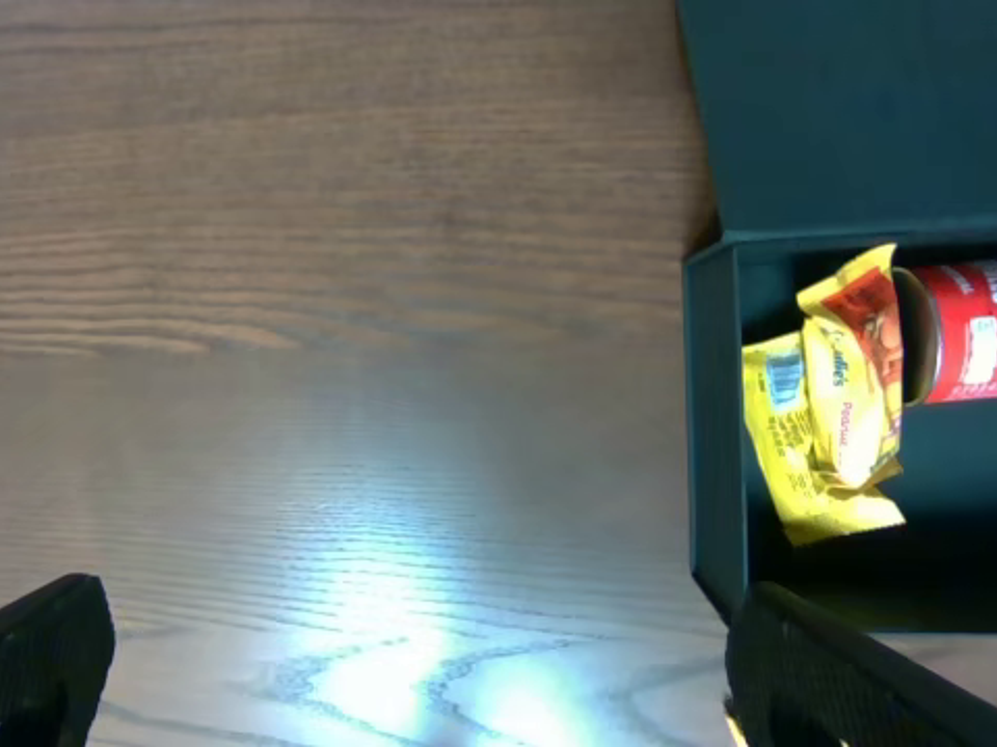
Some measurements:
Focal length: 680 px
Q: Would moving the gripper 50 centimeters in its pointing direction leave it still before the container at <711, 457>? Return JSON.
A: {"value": false}
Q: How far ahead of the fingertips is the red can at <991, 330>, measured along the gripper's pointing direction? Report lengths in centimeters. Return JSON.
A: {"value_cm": 20.2}
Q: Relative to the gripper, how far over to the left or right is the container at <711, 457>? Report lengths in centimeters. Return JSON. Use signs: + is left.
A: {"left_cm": -15.4}
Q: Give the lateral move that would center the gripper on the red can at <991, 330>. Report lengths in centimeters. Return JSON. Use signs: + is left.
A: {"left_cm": -25.5}
